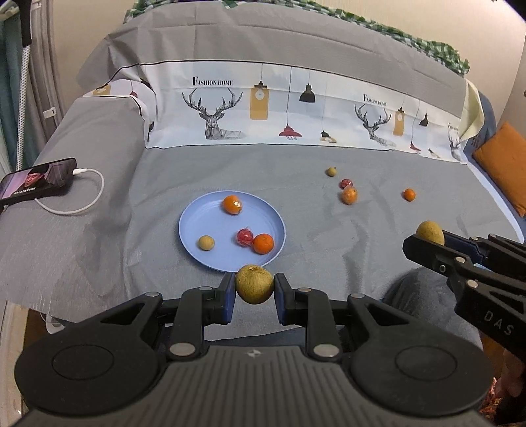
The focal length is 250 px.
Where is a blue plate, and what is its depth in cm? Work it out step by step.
Pixel: (203, 217)
Edge pixels: (180, 238), (284, 223)
Apparent span = sqrt((284 - 180)**2 + (238 - 223)**2) = 105 px
Physical span ~ 20.0 cm
Distance from the camera = focal length * physical span / apparent span = 250 * 20.0 / 105 = 47.6 cm
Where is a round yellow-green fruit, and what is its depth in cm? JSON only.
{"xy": [254, 282], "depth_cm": 13.1}
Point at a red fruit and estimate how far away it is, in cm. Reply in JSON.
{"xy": [243, 236], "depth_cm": 44.0}
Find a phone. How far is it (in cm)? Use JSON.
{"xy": [52, 178], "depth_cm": 26.2}
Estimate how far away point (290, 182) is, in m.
0.607
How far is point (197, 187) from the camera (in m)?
0.544
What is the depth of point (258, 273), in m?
0.135
